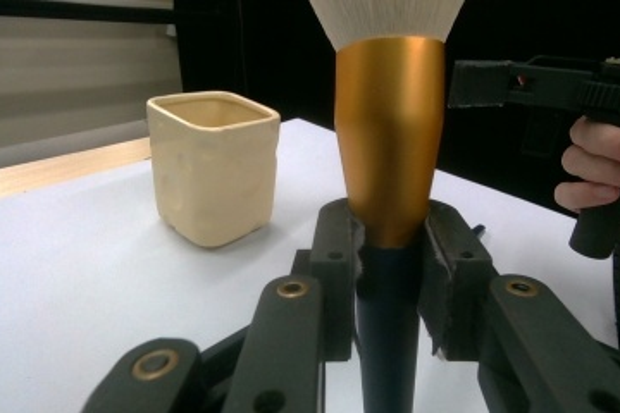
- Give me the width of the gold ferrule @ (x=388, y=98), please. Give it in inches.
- 0.8 in.
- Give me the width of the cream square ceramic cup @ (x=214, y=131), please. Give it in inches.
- 3.8 in.
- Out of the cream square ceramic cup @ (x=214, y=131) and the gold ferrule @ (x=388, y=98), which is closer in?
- The gold ferrule.
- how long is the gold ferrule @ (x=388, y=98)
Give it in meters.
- 0.041 m.
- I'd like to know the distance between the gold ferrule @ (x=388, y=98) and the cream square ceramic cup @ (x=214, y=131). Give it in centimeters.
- 21.5 cm.
